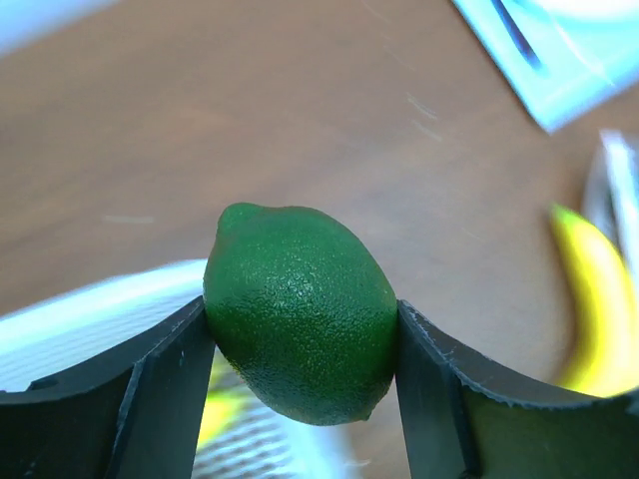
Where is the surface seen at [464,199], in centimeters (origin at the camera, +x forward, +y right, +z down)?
(33.1, 11.8, -3.7)

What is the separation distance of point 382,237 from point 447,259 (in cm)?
5.7

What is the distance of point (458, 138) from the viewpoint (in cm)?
33.8

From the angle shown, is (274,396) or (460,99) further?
(460,99)

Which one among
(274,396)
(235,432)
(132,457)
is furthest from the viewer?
(274,396)

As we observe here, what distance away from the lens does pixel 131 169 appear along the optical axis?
333mm

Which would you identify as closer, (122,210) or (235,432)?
(235,432)

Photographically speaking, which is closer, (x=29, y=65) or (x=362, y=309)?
(x=362, y=309)

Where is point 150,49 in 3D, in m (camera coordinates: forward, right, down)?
(0.347, -0.159, -0.174)

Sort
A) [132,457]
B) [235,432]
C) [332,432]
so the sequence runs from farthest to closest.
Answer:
[332,432] > [235,432] > [132,457]

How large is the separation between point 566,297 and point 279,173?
263 mm

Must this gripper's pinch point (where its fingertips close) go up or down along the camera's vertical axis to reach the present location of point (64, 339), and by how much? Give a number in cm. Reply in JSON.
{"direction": "down", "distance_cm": 3.6}

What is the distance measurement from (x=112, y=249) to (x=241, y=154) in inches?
5.30

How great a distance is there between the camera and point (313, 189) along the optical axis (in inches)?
13.04

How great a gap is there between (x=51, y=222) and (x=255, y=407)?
1.062 ft

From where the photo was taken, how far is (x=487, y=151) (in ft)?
1.103

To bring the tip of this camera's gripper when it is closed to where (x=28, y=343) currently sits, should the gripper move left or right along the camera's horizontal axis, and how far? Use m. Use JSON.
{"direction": "left", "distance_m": 0.161}

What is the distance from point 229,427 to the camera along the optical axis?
6.7 centimetres

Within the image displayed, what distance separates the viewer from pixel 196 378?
7.5 cm

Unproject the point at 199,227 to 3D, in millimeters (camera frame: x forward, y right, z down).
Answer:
(327, -107, -13)

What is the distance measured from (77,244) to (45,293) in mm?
47

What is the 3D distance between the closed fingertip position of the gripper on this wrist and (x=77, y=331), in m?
0.168

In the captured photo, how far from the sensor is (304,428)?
30.1 cm

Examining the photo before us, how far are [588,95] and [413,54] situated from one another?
157 mm

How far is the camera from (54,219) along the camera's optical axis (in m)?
0.327

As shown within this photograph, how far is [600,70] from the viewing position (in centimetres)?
34.0

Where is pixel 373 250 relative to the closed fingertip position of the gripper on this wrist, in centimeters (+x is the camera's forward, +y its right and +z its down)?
(17.7, 4.8, -1.8)
